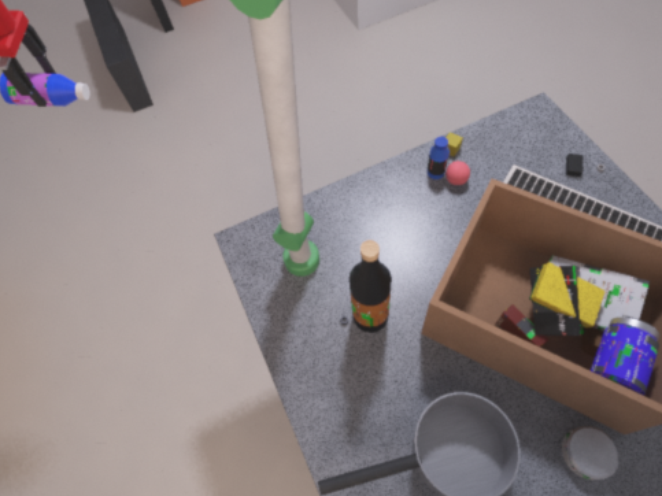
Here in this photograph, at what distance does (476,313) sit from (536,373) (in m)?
0.182

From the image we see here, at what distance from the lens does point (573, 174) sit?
1138mm

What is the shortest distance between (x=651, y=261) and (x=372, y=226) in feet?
1.818

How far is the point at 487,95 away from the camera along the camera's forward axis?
225.1 centimetres

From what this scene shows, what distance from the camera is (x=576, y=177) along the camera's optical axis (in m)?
1.141

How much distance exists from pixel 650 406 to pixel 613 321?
0.488ft

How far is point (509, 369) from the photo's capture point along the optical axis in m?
0.901

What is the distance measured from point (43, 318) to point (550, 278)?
1837 millimetres

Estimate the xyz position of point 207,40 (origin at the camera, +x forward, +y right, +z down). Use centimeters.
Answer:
(259.1, -67.2, -112.8)

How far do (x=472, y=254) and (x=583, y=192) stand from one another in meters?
0.316

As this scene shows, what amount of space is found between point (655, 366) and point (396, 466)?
1.600 feet

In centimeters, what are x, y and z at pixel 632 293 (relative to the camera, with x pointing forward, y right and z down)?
(89.4, 55.9, 8.5)

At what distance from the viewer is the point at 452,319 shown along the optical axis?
847 millimetres

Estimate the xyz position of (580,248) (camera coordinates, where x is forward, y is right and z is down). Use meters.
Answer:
(0.972, 0.504, 0.001)

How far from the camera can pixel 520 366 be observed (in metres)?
0.864

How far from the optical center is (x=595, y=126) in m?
2.116

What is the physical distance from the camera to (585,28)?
7.922 feet

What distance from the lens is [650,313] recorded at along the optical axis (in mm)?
971
